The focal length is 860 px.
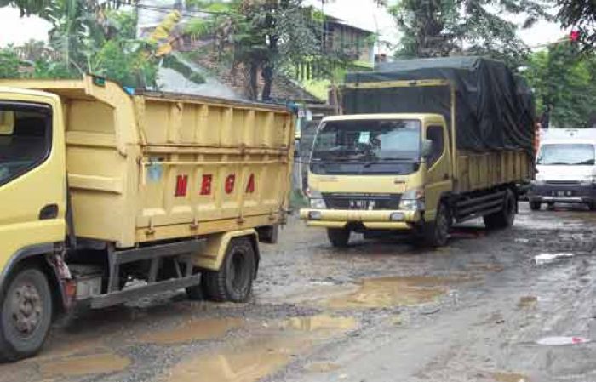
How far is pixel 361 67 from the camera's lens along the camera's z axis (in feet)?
84.1

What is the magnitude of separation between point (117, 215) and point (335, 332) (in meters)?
2.18

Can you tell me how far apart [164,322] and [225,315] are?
63 centimetres

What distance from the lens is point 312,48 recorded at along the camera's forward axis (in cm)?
2033

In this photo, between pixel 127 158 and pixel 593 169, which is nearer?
pixel 127 158

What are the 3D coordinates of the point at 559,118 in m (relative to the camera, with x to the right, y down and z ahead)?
(12.45, -3.44, 40.94)

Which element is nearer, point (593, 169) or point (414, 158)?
point (414, 158)

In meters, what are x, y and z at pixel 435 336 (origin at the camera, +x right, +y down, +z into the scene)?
(1.20, 1.27, 7.50)

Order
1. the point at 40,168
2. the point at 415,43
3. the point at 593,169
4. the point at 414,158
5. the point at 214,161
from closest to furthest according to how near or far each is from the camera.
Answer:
the point at 40,168 < the point at 214,161 < the point at 414,158 < the point at 593,169 < the point at 415,43

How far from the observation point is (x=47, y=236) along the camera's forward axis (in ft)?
21.8

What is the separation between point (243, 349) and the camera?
7035 mm

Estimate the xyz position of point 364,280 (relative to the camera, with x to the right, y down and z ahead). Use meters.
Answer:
(0.86, 1.15, 11.06)

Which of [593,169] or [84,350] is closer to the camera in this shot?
[84,350]

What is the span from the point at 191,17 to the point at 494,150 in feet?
32.1

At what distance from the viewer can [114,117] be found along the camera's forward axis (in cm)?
725

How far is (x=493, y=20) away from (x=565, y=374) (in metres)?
21.5

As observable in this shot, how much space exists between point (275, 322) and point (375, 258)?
525 centimetres

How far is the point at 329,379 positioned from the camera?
19.9 feet

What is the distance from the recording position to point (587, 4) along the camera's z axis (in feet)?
37.5

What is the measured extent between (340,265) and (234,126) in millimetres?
4090

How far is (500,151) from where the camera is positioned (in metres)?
17.0

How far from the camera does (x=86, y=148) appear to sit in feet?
24.2

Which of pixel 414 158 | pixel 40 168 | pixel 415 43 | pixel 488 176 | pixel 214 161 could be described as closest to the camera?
pixel 40 168
